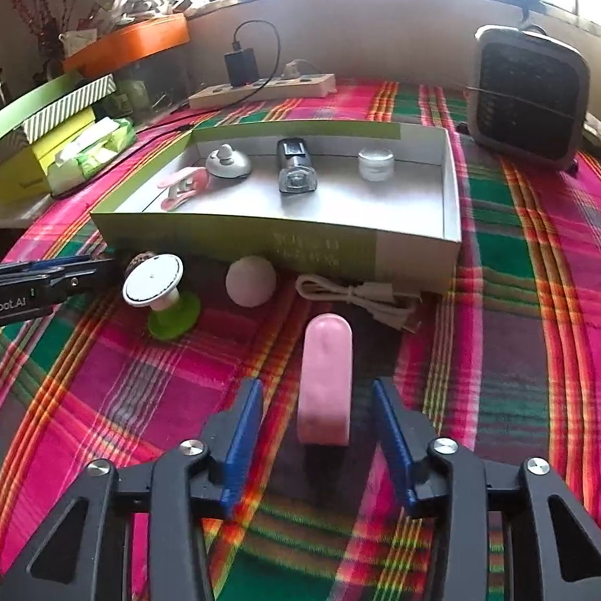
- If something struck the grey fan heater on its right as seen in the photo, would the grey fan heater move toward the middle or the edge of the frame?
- The middle.
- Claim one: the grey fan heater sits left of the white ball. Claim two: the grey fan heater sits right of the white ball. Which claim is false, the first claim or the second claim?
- The first claim.
